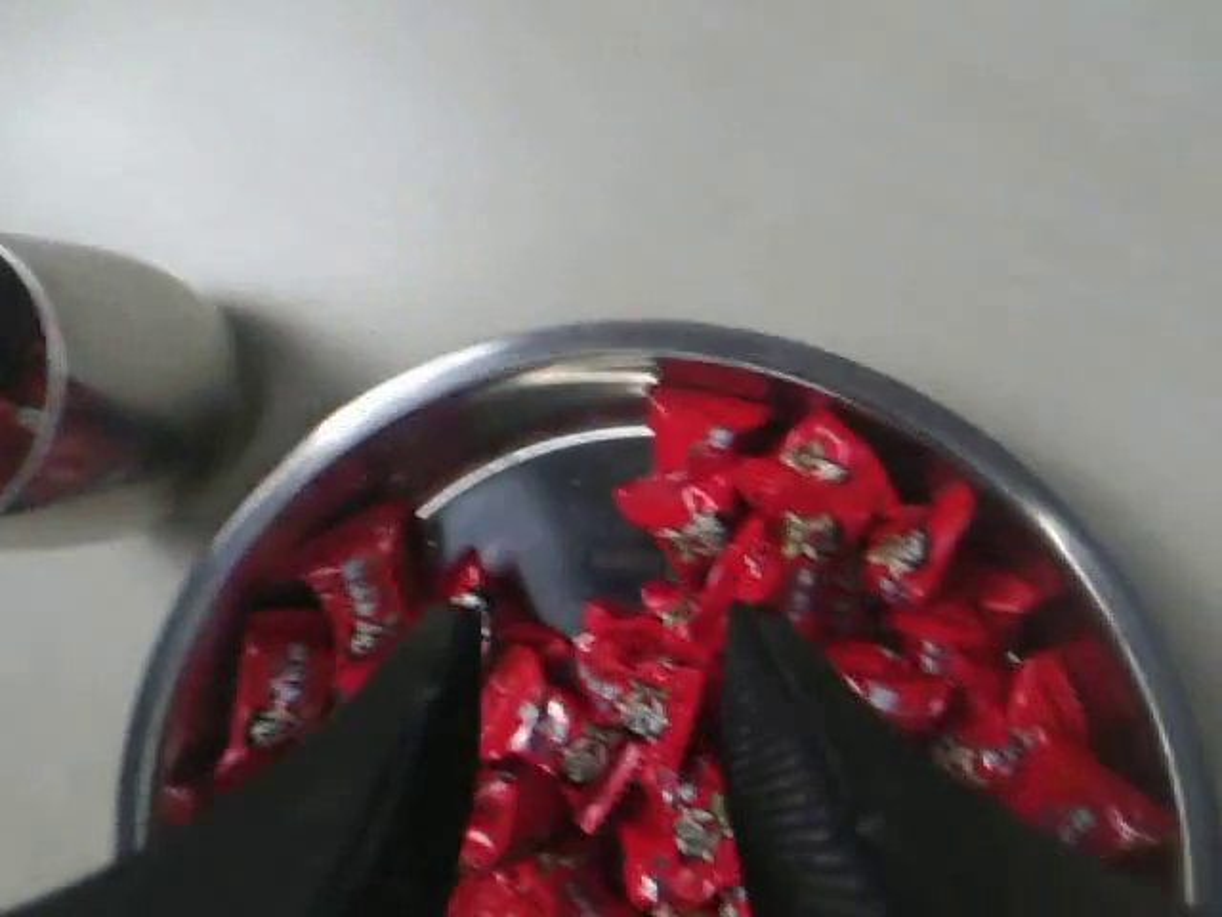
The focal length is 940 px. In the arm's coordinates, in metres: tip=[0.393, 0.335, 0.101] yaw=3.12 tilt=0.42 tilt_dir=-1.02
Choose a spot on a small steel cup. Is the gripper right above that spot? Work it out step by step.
Small steel cup: pixel (117, 358)
Spot straight below the gripper: (696, 559)
Gap right in the picture ≈ -0.114 m
Gap up in the picture ≈ 0.042 m
Picture right, in the arm's axes = (cos(yaw), sin(yaw)) = (cos(3.12), sin(3.12)) = (-1.000, 0.022)
Picture up, in the arm's axes = (-sin(yaw), cos(yaw)) = (-0.022, -1.000)
Move = gap right × picture right + gap up × picture up = -0.114 × (-1.000, 0.022) + 0.042 × (-0.022, -1.000) = (0.113, -0.045) m
Target = tip + move = (0.393, 0.335) + (0.113, -0.045) = (0.506, 0.290) m
Distance to move = √(0.113² + (-0.045)²) = 0.122 m
Lined up (within 0.02 m)? 0.122 ≥ 0.02, so no
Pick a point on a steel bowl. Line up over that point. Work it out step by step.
Steel bowl: pixel (506, 438)
Spot straight below the gripper: (696, 559)
Gap right in the picture ≈ -0.049 m
Gap up in the picture ≈ 0.026 m
Picture right, in the arm's axes = (cos(yaw), sin(yaw)) = (cos(3.12), sin(3.12)) = (-1.000, 0.022)
Picture up, in the arm's axes = (-sin(yaw), cos(yaw)) = (-0.022, -1.000)
Move = gap right × picture right + gap up × picture up = -0.049 × (-1.000, 0.022) + 0.026 × (-0.022, -1.000) = (0.048, -0.027) m
Target = tip + move = (0.393, 0.335) + (0.048, -0.027) = (0.441, 0.308) m
Distance to move = √(0.048² + (-0.027)²) = 0.055 m
Lined up before the move (within 0.02 m)? 0.055 ≥ 0.02, so no
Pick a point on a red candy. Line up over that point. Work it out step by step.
Red candy: pixel (287, 669)
Spot straight below the gripper: (696, 559)
Gap right in the picture ≈ -0.098 m
Gap up in the picture ≈ -0.031 m
Picture right, in the arm's axes = (cos(yaw), sin(yaw)) = (cos(3.12), sin(3.12)) = (-1.000, 0.022)
Picture up, in the arm's axes = (-sin(yaw), cos(yaw)) = (-0.022, -1.000)
Move = gap right × picture right + gap up × picture up = -0.098 × (-1.000, 0.022) + (-0.031) × (-0.022, -1.000) = (0.099, 0.029) m
Target = tip + move = (0.393, 0.335) + (0.099, 0.029) = (0.492, 0.364) m
Distance to move = √(0.099² + 0.029²) = 0.103 m
Lined up before the move (within 0.02 m)? 0.103 ≥ 0.02, so no
